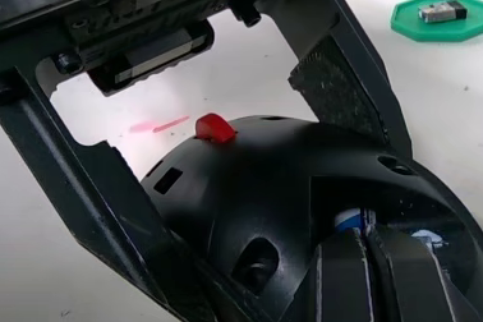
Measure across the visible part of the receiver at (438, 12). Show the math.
Physical span ≈ 2.0 cm
Edge pixels: (421, 15), (464, 8)
Span in the image = √((464 - 421)² + (15 - 8)²) = 44 px
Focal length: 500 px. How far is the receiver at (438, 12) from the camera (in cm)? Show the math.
Depth = focal length · physical span / span in the image = 500 · 2.0 / 44 = 22.7 cm
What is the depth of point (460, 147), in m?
0.166
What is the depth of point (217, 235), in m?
0.107
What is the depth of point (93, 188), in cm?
9.6
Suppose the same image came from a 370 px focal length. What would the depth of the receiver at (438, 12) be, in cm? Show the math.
Depth = focal length · physical span / span in the image = 370 · 2.0 / 44 = 16.8 cm
